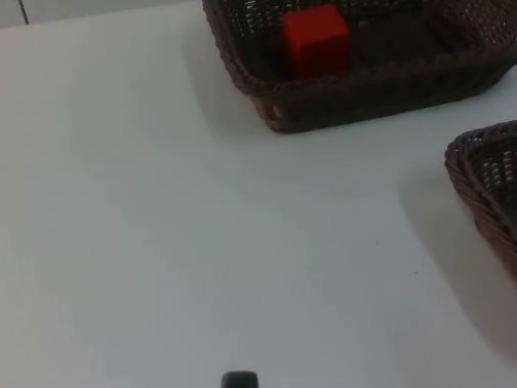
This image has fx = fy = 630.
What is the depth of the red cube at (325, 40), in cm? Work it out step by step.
Physical span ≈ 5.7 cm
Edge pixels: (287, 48), (350, 36)
Apparent span = √((350 - 287)² + (48 - 36)²) = 64 px
Depth = focal length × physical span / apparent span = 630 × 5.7 / 64 = 56.1 cm
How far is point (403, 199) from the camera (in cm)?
53.1
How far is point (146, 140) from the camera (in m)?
0.595
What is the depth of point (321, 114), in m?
0.566
